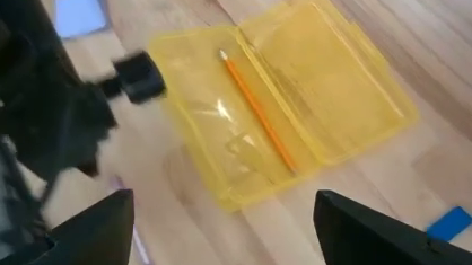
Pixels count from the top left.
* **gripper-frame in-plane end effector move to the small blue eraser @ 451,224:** 25.5 centimeters right and 15.7 centimeters down
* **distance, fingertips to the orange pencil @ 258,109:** 34.3 centimeters
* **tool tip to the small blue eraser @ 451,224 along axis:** 22.6 centimeters
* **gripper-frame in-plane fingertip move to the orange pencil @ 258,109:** 6.6 centimeters right and 6.4 centimeters down
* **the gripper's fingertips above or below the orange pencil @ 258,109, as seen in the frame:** below
